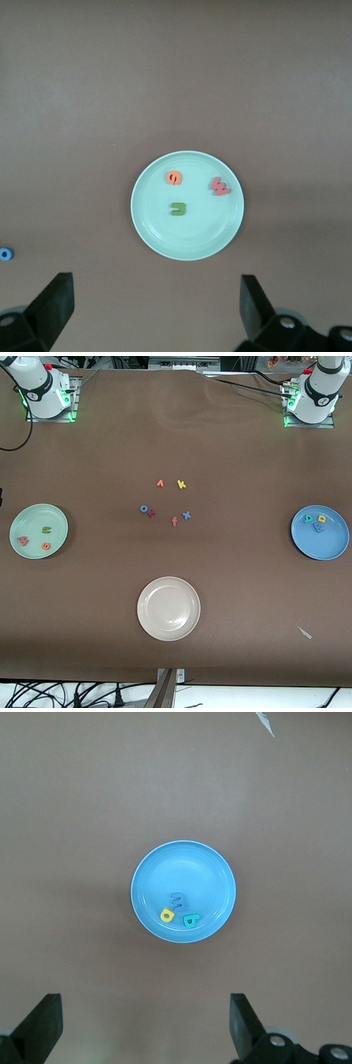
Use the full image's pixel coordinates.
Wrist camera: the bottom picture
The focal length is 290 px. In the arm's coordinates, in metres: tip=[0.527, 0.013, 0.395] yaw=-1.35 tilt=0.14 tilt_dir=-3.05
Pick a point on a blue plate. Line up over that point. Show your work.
Blue plate: pixel (177, 863)
Going straight down, the gripper lands at: (163, 878)
Offset right in the image: about 0.028 m
Offset up in the image: about 0.029 m
Image right, in the arm's axes = (cos(yaw), sin(yaw)) = (cos(-1.35), sin(-1.35)) = (0.219, -0.976)
Image up, in the arm's axes = (-sin(yaw), cos(yaw)) = (0.976, 0.219)
Move = offset right * image right + offset up * image up = 0.028 * (0.219, -0.976) + 0.029 * (0.976, 0.219) = (0.034, -0.021) m
Goal = tip + move = (0.527, 0.013) + (0.034, -0.021) = (0.561, -0.008) m
Length of the move = sqrt(0.034^2 + (-0.021)^2) = 0.040 m
Lined up before moving (within 0.02 m)? 0.040 >= 0.02, so no
